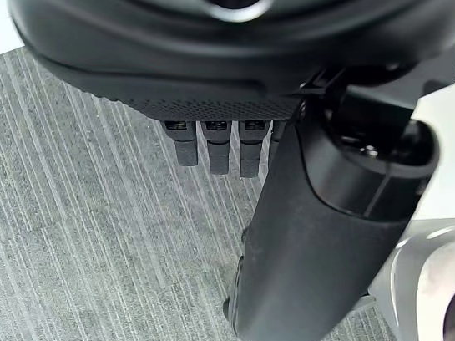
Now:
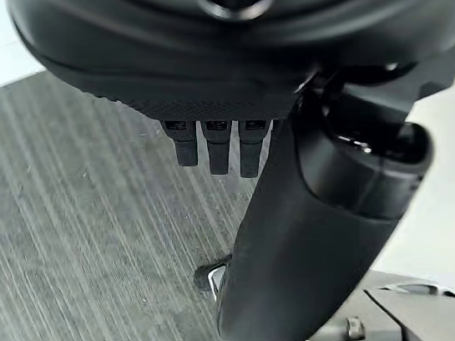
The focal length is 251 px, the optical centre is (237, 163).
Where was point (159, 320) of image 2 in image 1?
[206, 269]
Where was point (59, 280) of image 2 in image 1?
[121, 221]
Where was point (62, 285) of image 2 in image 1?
[122, 226]
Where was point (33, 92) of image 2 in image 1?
hidden
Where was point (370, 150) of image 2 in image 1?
on the gripper
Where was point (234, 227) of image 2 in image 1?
hidden
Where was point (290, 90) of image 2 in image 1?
on the gripper
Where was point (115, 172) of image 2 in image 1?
hidden
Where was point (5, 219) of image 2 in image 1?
[75, 160]
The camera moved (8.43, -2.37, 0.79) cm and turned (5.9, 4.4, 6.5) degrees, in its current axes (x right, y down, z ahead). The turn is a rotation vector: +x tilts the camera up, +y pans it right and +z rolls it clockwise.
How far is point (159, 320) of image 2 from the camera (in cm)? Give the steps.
In image 1: (206, 269)
Lens distortion: small
Without the rotation = (206, 269) rotated by (-5.9, -4.4, -6.5) degrees = (199, 307)
Shift in x = 199 - 159 = 40 px
Pixels from centre = 199 - 237 = -38 px
Depth = (focal length * move right - pixels from centre * move ahead) / shift = (251 * 8.43 - (-38) * 0.79) / 40 = (2115.93 - (-30.02)) / 40 = 2145.95 / 40 = 53.6 cm
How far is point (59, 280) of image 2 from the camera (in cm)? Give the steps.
In image 1: (121, 221)
Lens distortion: small
Without the rotation = (121, 221) rotated by (-5.9, -4.4, -6.5) degrees = (102, 267)
Shift in x = 102 - 59 = 43 px
Pixels from centre = 102 - 237 = -135 px
Depth = (focal length * move right - pixels from centre * move ahead) / shift = (251 * 8.43 - (-135) * 0.79) / 43 = (2115.93 - (-106.65)) / 43 = 2222.58 / 43 = 51.7 cm
